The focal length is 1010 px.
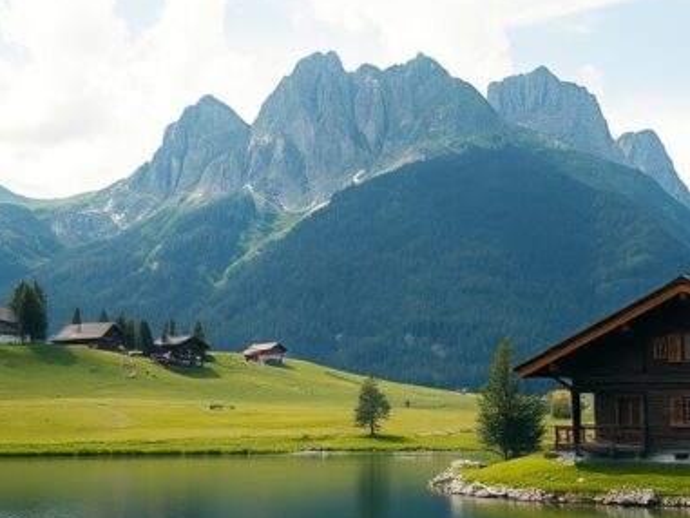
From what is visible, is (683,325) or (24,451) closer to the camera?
(683,325)

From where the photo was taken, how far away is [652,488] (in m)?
39.6

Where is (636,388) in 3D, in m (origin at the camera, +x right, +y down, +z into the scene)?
(13.22, 5.88, 44.78)

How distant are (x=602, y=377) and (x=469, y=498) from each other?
326 inches

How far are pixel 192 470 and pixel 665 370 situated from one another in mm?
30105

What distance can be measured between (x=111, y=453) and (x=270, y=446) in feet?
39.2

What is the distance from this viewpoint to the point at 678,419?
143ft

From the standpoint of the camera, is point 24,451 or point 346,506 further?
point 24,451

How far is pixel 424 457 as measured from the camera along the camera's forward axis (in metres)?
74.8

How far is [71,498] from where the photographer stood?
46047 mm

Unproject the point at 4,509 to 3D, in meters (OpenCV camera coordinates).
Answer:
(-14.09, 10.45, 42.69)

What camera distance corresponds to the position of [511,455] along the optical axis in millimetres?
59795

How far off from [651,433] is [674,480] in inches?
183

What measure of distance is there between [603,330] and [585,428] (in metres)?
5.40

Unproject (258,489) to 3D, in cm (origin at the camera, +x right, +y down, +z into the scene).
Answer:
(-420, 1132, 4946)

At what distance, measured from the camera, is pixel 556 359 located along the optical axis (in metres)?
46.0

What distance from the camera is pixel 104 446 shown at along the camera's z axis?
7553 centimetres

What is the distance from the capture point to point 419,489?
1958 inches

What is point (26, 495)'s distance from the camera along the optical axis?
4799 cm

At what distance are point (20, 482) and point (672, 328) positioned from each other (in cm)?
3438
